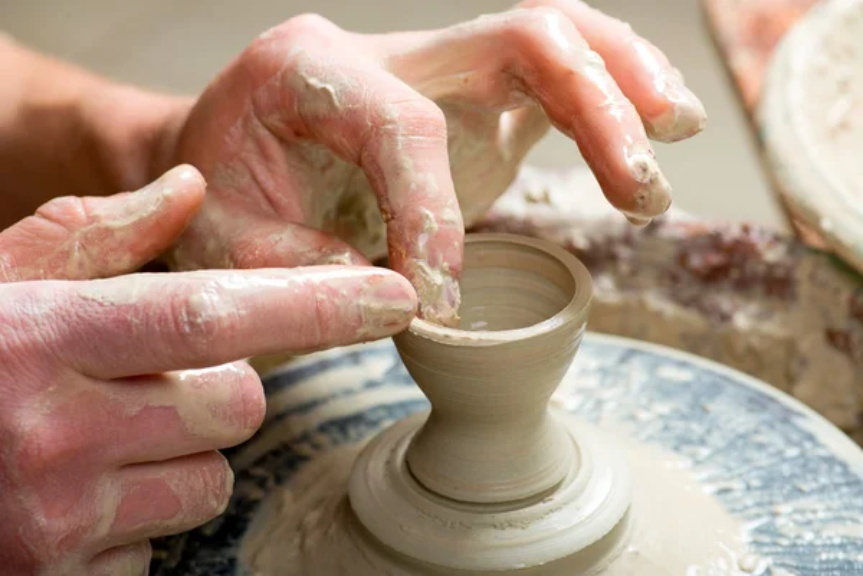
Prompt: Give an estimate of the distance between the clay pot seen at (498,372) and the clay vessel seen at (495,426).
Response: Somewhere around 21 mm.

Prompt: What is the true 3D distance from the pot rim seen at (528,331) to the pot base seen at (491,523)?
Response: About 47 mm.

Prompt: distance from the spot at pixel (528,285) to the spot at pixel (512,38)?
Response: I get 58 mm.

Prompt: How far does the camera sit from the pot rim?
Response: I'd estimate 313 mm.

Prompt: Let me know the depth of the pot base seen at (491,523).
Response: I'd estimate 331 mm.

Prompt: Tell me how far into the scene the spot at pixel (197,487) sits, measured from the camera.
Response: 314 mm, roughly.

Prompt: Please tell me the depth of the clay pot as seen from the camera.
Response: I'd estimate 317 mm.

